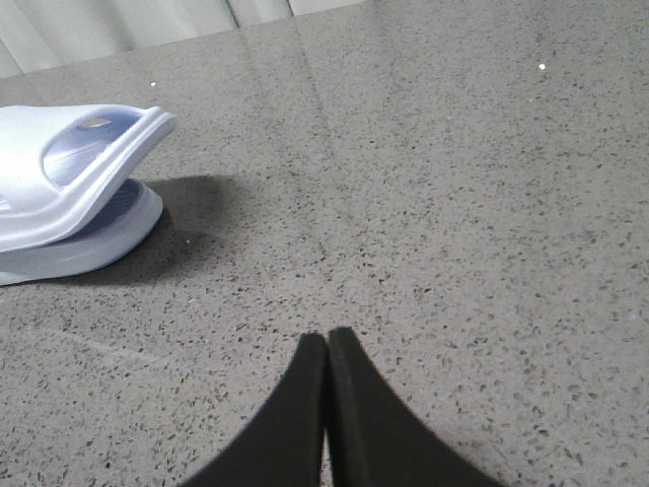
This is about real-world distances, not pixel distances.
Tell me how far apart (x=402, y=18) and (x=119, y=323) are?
378mm

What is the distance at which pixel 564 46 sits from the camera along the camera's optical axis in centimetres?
35.1

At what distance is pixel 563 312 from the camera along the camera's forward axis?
19.7 cm

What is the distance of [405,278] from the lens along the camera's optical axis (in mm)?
234

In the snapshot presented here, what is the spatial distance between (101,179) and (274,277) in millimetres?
98

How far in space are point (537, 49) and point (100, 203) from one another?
308 mm

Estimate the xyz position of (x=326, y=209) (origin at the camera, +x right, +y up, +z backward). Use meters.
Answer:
(-0.001, 0.014, -0.291)

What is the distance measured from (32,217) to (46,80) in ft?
1.756

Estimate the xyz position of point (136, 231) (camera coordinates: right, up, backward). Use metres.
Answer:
(-0.116, 0.001, -0.301)

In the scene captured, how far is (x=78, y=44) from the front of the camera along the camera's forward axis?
71.4cm

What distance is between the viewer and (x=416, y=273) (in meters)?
0.234

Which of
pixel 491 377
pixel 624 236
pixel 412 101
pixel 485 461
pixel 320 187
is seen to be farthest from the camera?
pixel 412 101

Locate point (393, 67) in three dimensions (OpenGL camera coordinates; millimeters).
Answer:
(53, 135, -406)

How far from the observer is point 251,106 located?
429 mm

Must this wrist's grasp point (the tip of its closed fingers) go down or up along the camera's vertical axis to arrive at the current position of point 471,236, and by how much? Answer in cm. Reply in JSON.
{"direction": "up", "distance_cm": 3.0}

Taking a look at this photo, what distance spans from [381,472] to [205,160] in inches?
13.49

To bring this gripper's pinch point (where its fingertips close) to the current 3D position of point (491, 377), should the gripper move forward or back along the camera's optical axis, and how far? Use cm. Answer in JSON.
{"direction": "forward", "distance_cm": 6.8}

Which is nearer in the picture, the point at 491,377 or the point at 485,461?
the point at 485,461

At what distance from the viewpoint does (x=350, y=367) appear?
9.3 centimetres

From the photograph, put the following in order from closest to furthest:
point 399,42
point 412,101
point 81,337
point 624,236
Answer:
point 624,236 → point 81,337 → point 412,101 → point 399,42

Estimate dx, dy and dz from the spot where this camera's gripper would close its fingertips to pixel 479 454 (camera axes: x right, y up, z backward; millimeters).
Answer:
(50, -42, -50)

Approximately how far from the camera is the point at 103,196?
0.807 ft

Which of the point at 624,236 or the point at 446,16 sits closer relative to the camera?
the point at 624,236

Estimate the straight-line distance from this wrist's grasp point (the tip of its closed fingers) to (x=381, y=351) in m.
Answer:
0.095

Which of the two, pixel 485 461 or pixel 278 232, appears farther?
pixel 278 232

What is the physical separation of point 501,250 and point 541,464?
3.81 inches

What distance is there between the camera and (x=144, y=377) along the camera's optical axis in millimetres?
235
